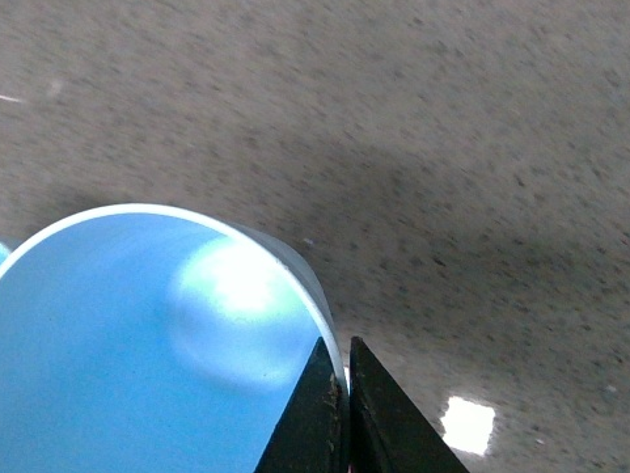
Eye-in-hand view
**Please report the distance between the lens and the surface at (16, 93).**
About 0.274 metres.

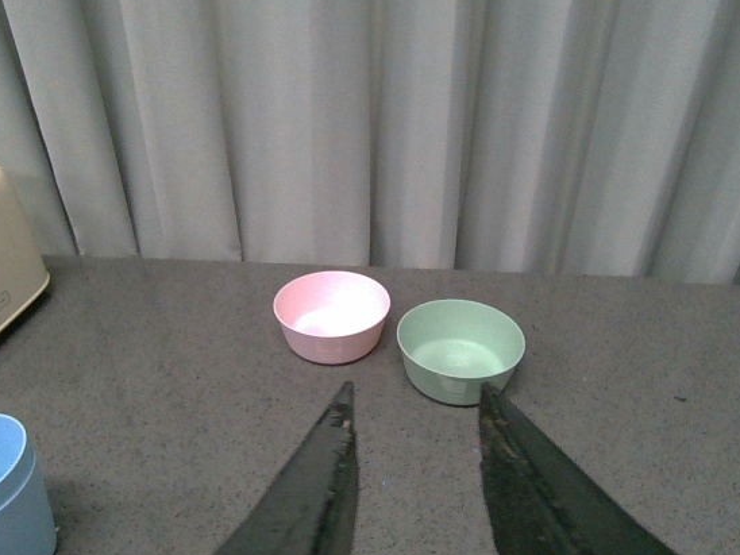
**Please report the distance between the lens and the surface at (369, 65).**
About 0.608 metres.

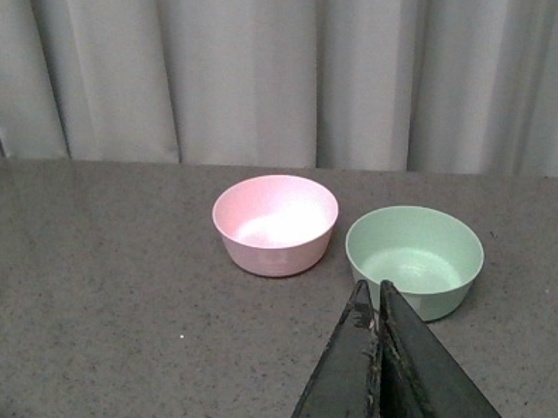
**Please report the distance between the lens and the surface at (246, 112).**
About 0.667 metres.

